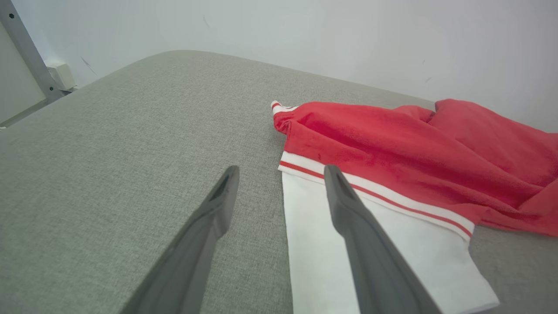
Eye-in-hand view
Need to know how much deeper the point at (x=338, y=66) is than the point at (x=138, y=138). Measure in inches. 13.3
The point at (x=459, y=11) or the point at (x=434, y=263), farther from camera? point at (x=459, y=11)
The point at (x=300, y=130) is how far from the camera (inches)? 7.0
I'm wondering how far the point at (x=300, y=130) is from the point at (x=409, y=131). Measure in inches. 4.0
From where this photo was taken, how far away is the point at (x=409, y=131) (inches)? 7.6
